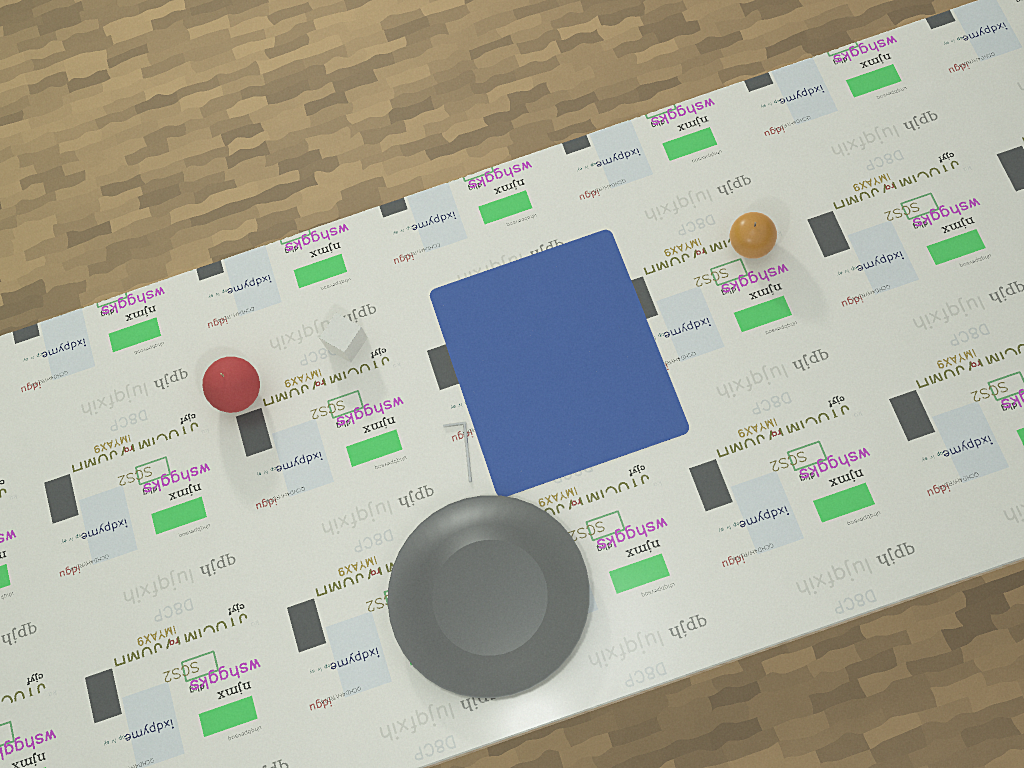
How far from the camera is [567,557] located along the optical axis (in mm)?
1740

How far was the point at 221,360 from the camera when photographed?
1830 mm

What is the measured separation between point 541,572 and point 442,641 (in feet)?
0.517

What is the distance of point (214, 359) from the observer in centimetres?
190.2

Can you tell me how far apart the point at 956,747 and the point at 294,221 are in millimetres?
1743

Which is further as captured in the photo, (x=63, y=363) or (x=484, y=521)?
(x=63, y=363)

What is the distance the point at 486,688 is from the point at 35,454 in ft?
2.400

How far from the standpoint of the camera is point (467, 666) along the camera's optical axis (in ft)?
5.627

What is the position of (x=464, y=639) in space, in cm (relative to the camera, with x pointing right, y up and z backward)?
(-6.2, -33.4, -173.2)

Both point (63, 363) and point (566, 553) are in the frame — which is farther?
point (63, 363)

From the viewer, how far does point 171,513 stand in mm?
1833

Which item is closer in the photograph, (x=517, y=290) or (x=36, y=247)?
(x=517, y=290)

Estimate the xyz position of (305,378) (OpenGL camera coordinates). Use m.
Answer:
(-0.293, 0.008, -1.878)

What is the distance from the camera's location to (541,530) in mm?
1757

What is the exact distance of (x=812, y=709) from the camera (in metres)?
2.507

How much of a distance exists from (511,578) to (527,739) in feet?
2.944

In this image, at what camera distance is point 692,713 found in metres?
2.526
